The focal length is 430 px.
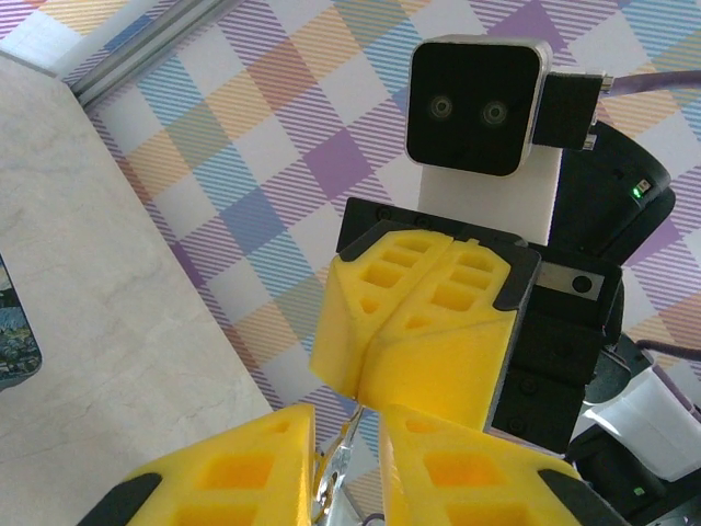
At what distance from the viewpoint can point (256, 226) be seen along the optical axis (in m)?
0.74

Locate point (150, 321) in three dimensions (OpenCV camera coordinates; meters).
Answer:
(-0.242, 0.071, 0.535)

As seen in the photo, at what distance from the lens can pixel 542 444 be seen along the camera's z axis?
14.5cm

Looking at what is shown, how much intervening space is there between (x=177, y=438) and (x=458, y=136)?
1.475ft

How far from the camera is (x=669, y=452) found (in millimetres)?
339

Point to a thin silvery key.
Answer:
(335, 473)

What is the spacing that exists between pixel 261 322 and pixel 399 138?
1.288 ft

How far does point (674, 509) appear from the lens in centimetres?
35.3

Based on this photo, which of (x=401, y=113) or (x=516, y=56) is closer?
(x=516, y=56)

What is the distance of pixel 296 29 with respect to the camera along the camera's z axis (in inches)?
27.82

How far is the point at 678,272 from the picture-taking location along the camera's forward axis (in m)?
0.67

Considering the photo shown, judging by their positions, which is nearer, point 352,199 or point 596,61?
point 352,199

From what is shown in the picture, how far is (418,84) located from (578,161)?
10.5cm

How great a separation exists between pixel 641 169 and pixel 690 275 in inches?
24.89

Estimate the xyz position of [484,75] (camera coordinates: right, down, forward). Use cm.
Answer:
(4.4, -6.0, 13.4)

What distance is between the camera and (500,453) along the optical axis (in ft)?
0.23

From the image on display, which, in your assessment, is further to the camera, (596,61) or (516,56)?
(596,61)

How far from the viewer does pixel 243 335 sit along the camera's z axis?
2.501 feet
